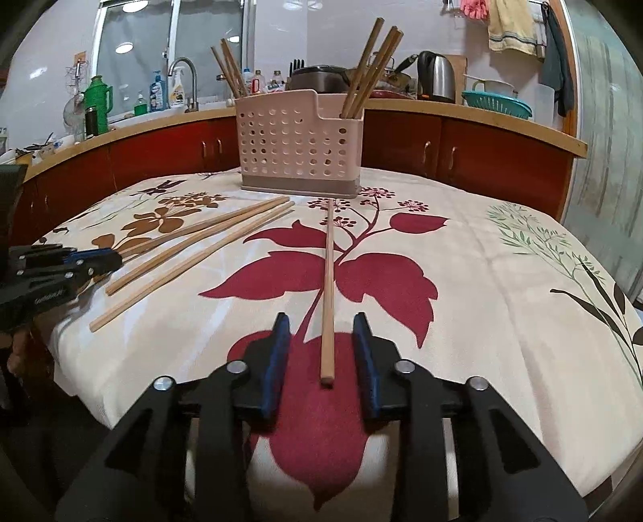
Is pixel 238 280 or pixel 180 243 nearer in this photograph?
pixel 238 280

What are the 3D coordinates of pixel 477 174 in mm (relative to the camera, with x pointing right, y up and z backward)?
(417, 226, -543)

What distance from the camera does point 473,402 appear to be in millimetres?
57

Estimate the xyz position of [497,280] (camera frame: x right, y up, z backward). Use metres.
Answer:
(0.143, -0.018, -0.164)

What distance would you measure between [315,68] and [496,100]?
829 millimetres

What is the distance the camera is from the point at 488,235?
0.236 metres

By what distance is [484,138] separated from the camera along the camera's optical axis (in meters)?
0.484

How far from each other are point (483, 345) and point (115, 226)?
0.434 meters

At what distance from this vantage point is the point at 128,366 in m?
0.097

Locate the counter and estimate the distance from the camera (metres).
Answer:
(482, 114), 0.446 metres

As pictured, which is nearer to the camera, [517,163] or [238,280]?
[238,280]

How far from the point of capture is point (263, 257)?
192 millimetres

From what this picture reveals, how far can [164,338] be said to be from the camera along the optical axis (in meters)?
0.118

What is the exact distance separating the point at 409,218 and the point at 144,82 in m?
1.597

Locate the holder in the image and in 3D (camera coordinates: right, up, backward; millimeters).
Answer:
(299, 148), at (-29, 146, -305)

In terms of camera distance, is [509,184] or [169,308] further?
[509,184]

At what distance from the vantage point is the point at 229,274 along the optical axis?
0.569 ft

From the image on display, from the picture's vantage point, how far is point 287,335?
112 mm

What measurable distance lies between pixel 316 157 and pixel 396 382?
0.955ft
